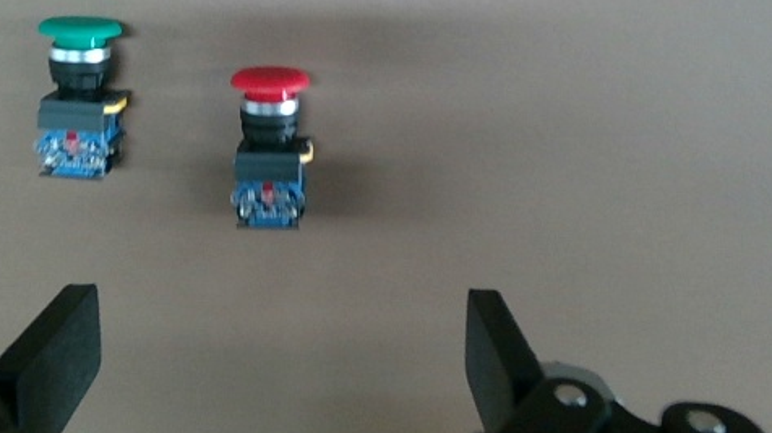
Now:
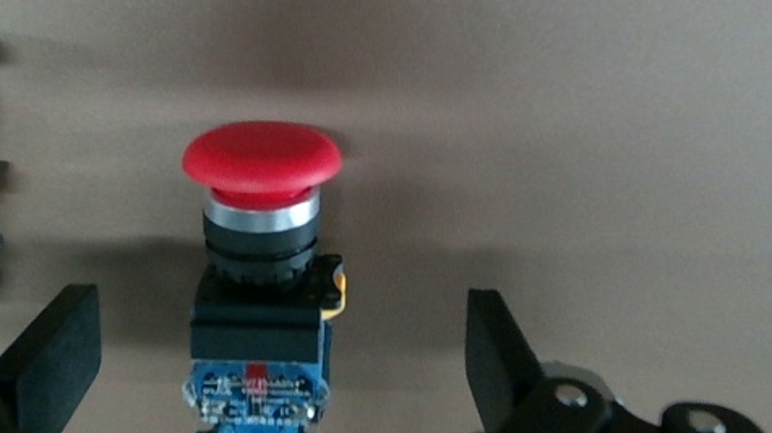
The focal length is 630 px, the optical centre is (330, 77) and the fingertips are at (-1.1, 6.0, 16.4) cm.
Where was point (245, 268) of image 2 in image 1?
[262, 134]
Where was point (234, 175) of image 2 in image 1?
[256, 85]
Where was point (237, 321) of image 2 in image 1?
[258, 162]
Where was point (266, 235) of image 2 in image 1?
[272, 117]
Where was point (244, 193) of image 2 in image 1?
[261, 94]
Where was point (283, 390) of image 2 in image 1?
[281, 197]
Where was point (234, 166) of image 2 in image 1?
[256, 81]
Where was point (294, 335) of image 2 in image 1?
[286, 168]
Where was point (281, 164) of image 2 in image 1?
[279, 80]
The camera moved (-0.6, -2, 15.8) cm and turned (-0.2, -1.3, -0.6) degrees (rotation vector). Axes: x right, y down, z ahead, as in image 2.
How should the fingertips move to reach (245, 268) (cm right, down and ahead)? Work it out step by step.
Match in image 1: (262, 134)
Lens distortion: small
With the camera's turn undone = (262, 134) rotated by (0.2, 1.3, 0.6) degrees = (276, 131)
Parallax in y = 131 - 268 = -137 px
Pixels from centre = 131 - 77 = 54 px
Depth = (focal length × move down - pixels from centre × move ahead) / parallax = (630 × (-2) - 54 × 15.8) / (-137) = (-1260 - 853.2) / (-137) = -2113.2 / (-137) = 15.4 cm
Right of the camera = (x - centre x) × depth / focal length = (245 - 330) × 15.4 / 630 = -2.1 cm
Down from the camera = (y - centre y) × depth / focal length = (268 - 77) × 15.4 / 630 = 4.7 cm
From the fingertips = (right, down, depth) - fingertips = (-2.1, 4.7, 15.4) - (-1.1, 6.0, 16.4) = (-1.0, -1.3, -1.0) cm
Would closing now pinch that exact spot? maybe
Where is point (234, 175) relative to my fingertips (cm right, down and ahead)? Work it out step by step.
Match in image 1: (256, 85)
Lens distortion: small
With the camera's turn undone = (256, 85) rotated by (0.2, 1.3, 0.6) degrees = (270, 82)
Parallax in y = 82 - 175 = -93 px
Pixels from centre = 82 - 77 = 5 px
Depth = (focal length × move down - pixels from centre × move ahead) / parallax = (630 × (-2) - 5 × 15.8) / (-93) = (-1260 - 79) / (-93) = -1339 / (-93) = 14.4 cm
Right of the camera = (x - centre x) × depth / focal length = (234 - 330) × 14.4 / 630 = -2.2 cm
Down from the camera = (y - centre y) × depth / focal length = (175 - 77) × 14.4 / 630 = 2.2 cm
From the fingertips = (right, down, depth) - fingertips = (-2.2, 2.2, 14.4) - (-1.1, 6.0, 16.4) = (-1.1, -3.8, -2.0) cm
Would closing now pinch that exact spot? no
